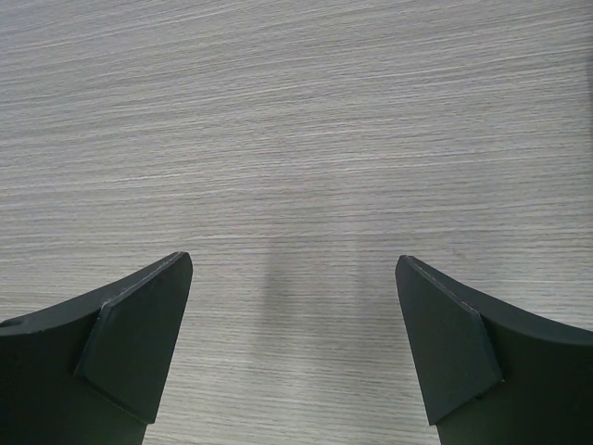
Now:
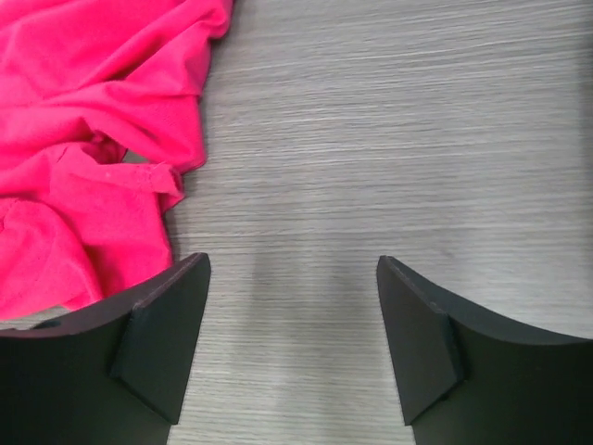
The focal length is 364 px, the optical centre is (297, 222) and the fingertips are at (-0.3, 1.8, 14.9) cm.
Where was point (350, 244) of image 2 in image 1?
[365, 245]
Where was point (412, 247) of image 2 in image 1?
[425, 248]
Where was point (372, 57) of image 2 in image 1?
[389, 76]
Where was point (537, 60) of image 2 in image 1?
[547, 73]
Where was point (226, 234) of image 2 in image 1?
[253, 235]
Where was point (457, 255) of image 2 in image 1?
[468, 255]
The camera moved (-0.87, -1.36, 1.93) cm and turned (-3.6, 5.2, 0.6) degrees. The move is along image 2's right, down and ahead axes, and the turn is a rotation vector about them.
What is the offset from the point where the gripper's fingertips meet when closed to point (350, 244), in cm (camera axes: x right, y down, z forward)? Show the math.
In image 1: (365, 245)
Lens distortion: small
Without the rotation = (365, 245) rotated by (3.6, -5.2, -0.6) degrees = (331, 221)
Disparity in y = 221 - 244 = -23 px
Pixels from centre = 221 - 222 = -1 px
Depth = (focal length · move down - pixels from centre · move ahead) / disparity = (364 · (-1.36) - (-1) · 1.93) / (-23) = (-495.04 - (-1.93)) / (-23) = -493.11 / (-23) = 21.4 cm
Right of the camera = (x - centre x) · depth / focal length = (350 - 297) · 21.4 / 364 = 3.1 cm
Down from the camera = (y - centre y) · depth / focal length = (244 - 222) · 21.4 / 364 = 1.3 cm
From the fingertips = (right, down, depth) - fingertips = (3.1, 1.3, 21.4) - (-0.3, 1.8, 14.9) = (3.4, -0.5, 6.5) cm
Is that point where the fingertips would close? no
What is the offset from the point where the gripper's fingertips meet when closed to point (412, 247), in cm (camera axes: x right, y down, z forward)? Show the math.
In image 1: (425, 248)
Lens distortion: small
Without the rotation = (425, 248) rotated by (3.6, -5.2, -0.6) degrees = (389, 224)
Disparity in x = 389 - 412 = -23 px
Pixels from centre = 389 - 297 = 92 px
Depth = (focal length · move right - pixels from centre · move ahead) / disparity = (364 · (-0.87) - 92 · 1.93) / (-23) = (-316.68 - 177.56) / (-23) = -494.24 / (-23) = 21.5 cm
Right of the camera = (x - centre x) · depth / focal length = (412 - 297) · 21.5 / 364 = 6.8 cm
Down from the camera = (y - centre y) · depth / focal length = (247 - 222) · 21.5 / 364 = 1.5 cm
From the fingertips = (right, down, depth) - fingertips = (6.8, 1.5, 21.5) - (-0.3, 1.8, 14.9) = (7.1, -0.3, 6.6) cm
Is that point where the fingertips would close? no
